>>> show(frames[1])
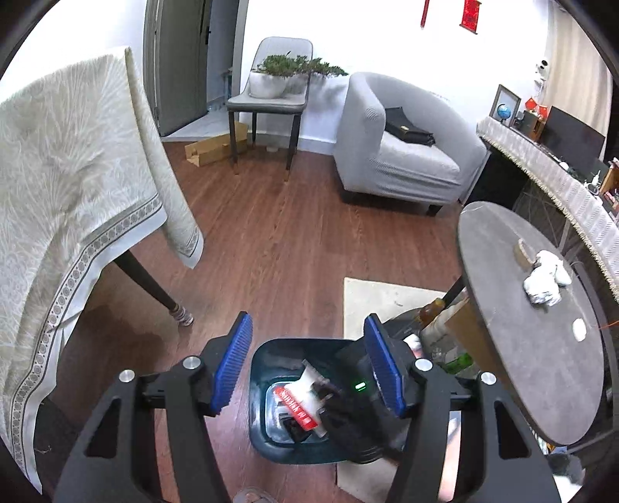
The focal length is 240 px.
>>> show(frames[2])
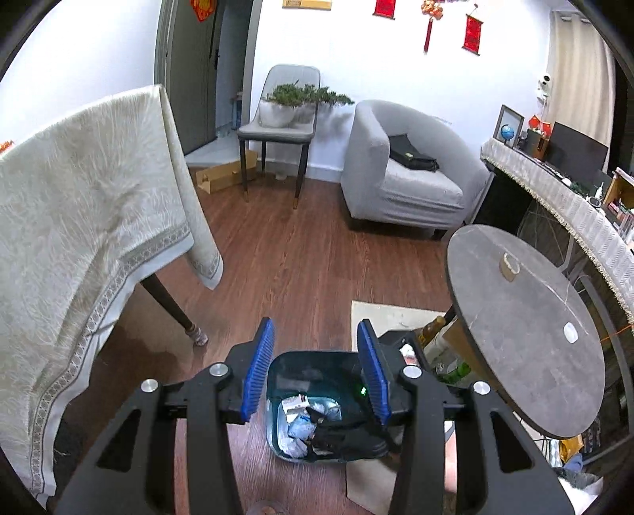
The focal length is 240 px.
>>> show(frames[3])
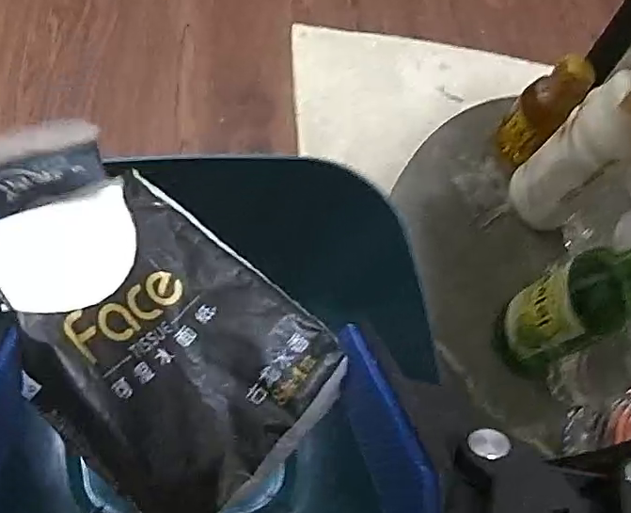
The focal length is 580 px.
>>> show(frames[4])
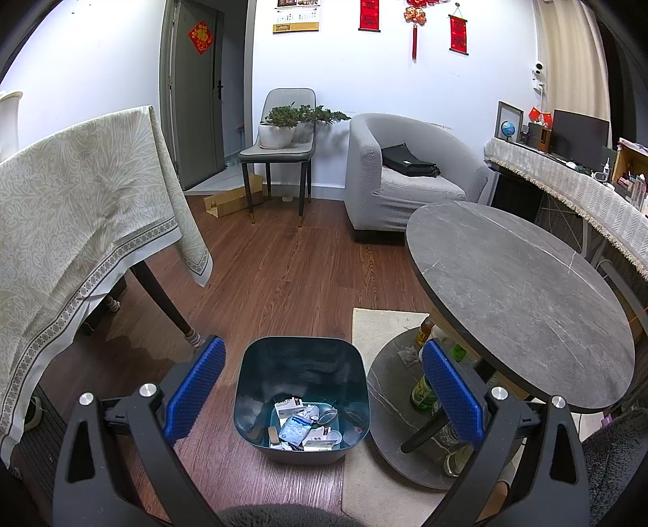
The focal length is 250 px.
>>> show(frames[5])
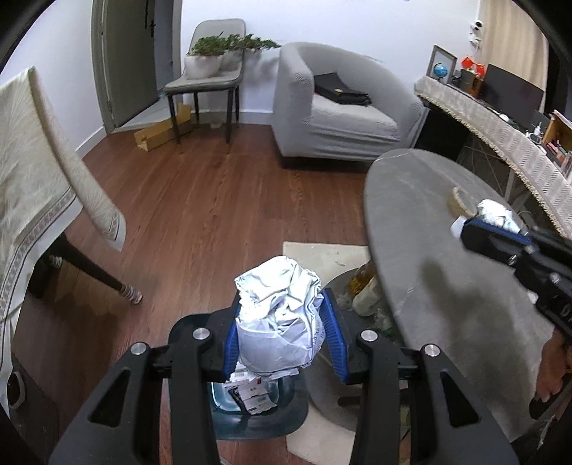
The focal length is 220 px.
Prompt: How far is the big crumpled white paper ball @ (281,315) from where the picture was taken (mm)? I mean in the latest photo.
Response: ~83 millimeters

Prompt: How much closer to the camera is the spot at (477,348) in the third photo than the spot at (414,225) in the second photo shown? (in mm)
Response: 744 millimeters

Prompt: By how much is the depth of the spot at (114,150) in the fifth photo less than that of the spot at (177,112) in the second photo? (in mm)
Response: 430 millimeters

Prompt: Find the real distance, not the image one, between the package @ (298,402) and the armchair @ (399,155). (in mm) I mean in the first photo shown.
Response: ~1008 millimeters

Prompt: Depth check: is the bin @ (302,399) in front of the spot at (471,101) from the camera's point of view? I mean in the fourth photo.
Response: Yes

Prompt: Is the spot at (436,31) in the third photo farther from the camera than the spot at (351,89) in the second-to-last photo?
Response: No

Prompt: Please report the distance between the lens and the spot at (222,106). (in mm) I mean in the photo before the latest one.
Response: ~2219 millimeters

